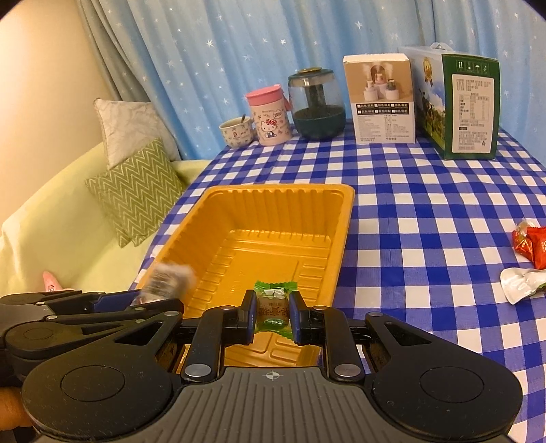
Report the depth value at the small green-wrapped candy @ (274,308). No need to be exact. Write numbers in words.
one hundred thirty-one millimetres

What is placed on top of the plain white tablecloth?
The tablecloth is not plain white but blue and white checked, and it holds several items, including an open container and some boxes.

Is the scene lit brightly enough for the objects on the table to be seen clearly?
Yes, the scene is brightly lit and the objects on the table are clearly visible.

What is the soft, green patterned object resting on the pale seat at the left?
A cushion.

